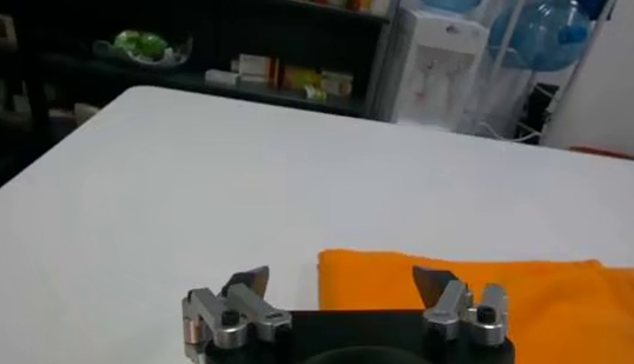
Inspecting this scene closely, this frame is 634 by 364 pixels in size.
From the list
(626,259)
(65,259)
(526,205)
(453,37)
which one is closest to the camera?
(65,259)

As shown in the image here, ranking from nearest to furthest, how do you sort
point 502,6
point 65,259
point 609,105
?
point 65,259, point 502,6, point 609,105

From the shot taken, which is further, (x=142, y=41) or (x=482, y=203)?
(x=142, y=41)

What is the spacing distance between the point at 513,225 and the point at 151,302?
360mm

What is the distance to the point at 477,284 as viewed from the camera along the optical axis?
1.054ft

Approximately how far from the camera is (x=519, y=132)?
195.8cm

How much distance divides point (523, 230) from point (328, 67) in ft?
5.12

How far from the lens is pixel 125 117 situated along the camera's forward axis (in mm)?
488

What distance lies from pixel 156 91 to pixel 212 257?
355mm

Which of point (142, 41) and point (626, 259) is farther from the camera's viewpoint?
point (142, 41)

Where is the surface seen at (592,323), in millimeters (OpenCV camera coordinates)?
(220, 113, 299)

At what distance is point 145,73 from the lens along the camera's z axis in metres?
1.59

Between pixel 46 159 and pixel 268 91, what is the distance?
52.77 inches

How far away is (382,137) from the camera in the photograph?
1.857 feet

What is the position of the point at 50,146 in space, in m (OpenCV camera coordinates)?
(-1.157, -0.153, 1.697)

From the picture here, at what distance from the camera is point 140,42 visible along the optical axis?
156.3cm

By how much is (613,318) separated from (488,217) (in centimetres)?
14.7

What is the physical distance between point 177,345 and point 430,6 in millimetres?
1573

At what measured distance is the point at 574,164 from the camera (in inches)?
23.59

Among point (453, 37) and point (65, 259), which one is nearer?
point (65, 259)

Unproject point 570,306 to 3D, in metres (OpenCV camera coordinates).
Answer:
(0.211, 0.103, 0.312)

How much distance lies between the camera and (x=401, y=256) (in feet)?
1.07

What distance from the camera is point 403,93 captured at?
1.55 metres
